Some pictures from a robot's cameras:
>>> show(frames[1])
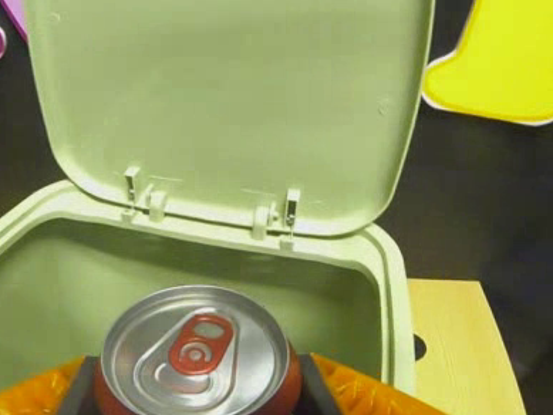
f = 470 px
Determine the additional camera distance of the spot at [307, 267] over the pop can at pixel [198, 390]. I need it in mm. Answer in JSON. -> {"result_mm": 148}
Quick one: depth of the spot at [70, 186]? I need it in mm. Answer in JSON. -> {"result_mm": 258}
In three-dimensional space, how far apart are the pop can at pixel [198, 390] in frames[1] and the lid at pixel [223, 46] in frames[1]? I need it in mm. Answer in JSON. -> {"result_mm": 160}
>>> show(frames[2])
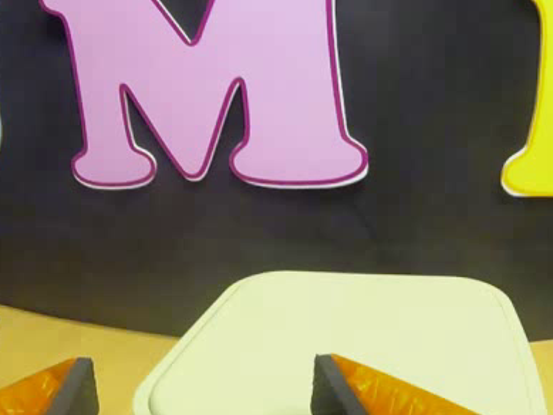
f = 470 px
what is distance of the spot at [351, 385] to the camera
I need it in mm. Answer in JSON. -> {"result_mm": 135}
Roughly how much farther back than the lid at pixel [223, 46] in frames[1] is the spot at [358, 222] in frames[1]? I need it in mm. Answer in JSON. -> {"result_mm": 49}
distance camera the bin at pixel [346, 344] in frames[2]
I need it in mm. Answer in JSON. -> {"result_mm": 255}
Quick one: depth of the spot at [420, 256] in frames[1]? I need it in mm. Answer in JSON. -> {"result_mm": 569}
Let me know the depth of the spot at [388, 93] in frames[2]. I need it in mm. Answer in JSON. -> {"result_mm": 441}
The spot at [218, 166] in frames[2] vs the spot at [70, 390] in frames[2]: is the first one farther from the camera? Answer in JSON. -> {"result": true}
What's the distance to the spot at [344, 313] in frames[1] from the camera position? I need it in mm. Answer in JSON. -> {"result_mm": 271}
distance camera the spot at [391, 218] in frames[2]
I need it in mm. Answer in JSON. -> {"result_mm": 512}
